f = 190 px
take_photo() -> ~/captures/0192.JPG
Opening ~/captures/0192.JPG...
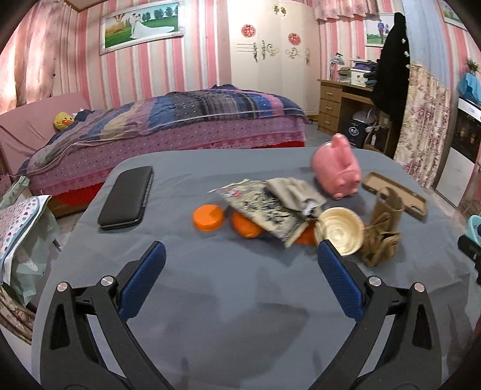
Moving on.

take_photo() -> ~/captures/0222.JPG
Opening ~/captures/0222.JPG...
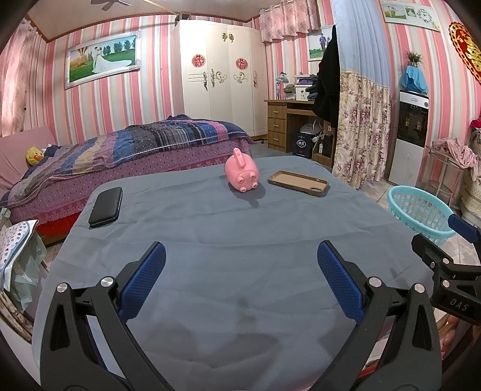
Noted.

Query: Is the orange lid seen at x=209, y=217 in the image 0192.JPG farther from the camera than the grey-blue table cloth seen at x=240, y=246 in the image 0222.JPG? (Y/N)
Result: N
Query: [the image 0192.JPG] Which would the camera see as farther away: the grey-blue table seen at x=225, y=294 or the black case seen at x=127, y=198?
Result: black case
